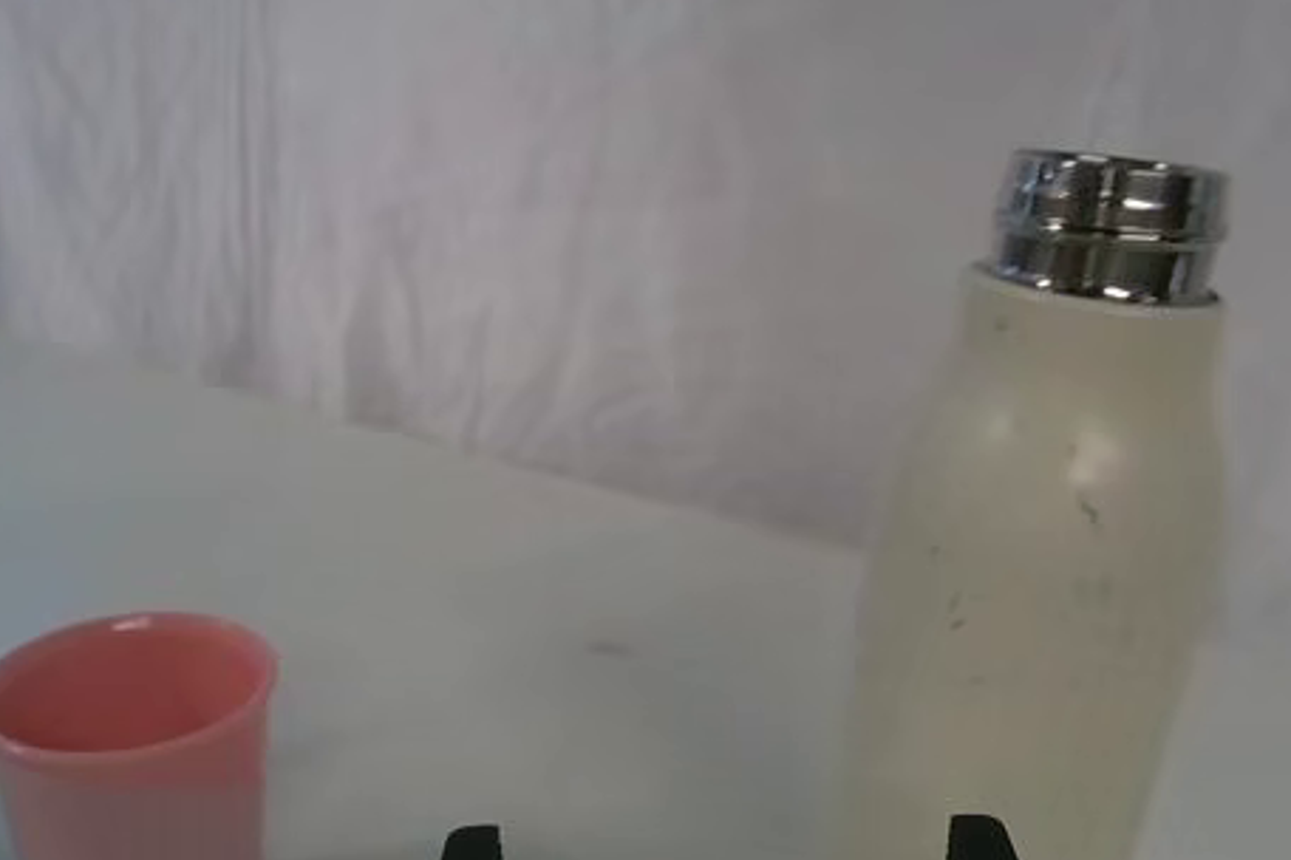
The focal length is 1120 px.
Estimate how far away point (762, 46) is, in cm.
59.8
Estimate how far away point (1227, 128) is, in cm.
51.8
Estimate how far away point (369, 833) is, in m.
0.355
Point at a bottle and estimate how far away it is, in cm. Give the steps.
Position in the image: (1048, 547)
Edges: (862, 603), (1191, 661)
Span in pixels = √((1191 − 862)² + (661 − 603)²) = 334 px
Real span ≈ 6.1 cm
Distance = focal length × real span / span in pixels = 1120 × 6.1 / 334 = 20.5 cm
